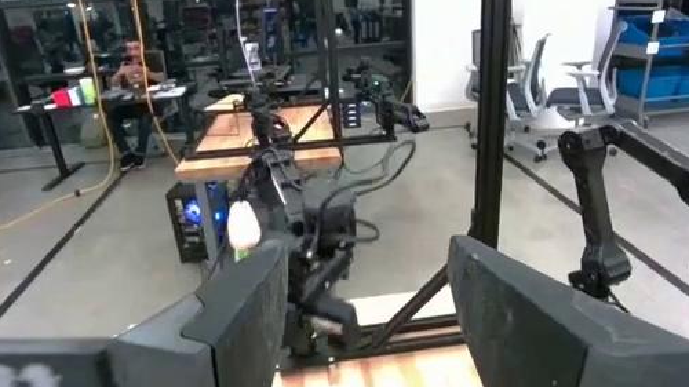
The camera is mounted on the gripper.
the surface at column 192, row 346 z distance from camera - 0.06 meters
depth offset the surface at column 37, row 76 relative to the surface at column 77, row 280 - 1.76 meters
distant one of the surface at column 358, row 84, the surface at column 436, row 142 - the surface at column 436, row 142
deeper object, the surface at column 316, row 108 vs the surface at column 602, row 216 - the surface at column 316, row 108
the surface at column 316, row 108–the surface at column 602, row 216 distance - 2.06 meters
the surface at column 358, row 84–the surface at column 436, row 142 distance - 2.39 meters
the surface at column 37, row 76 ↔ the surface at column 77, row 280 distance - 2.92 meters
